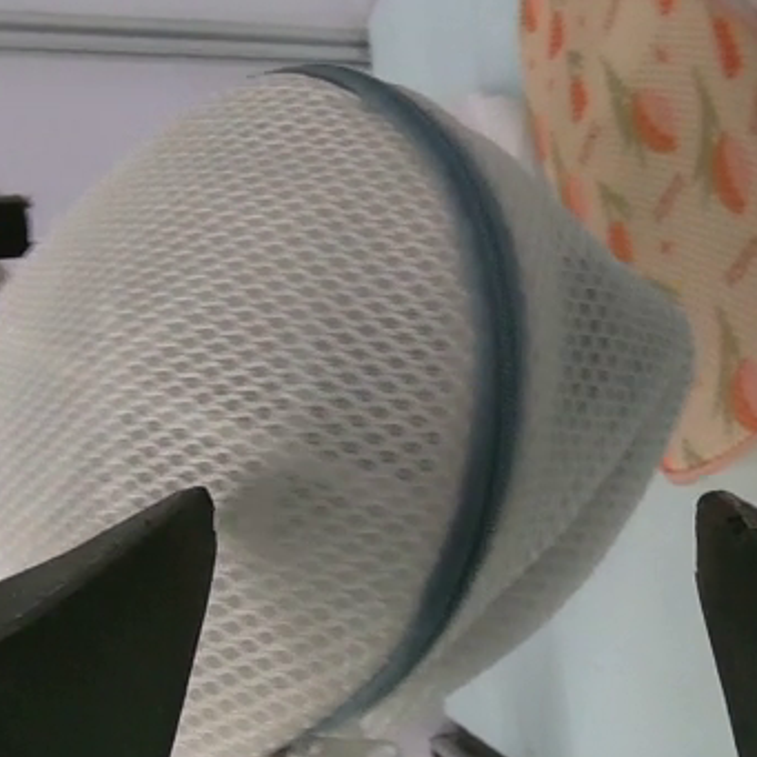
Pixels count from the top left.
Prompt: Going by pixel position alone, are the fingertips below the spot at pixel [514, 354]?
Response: Yes.

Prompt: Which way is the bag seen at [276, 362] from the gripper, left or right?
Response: My answer: left.

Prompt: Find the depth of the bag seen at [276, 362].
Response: Approximately 6 inches.

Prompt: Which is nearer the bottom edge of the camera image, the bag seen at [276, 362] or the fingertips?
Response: The fingertips are nearer the bottom of the camera image than the bag seen at [276, 362].

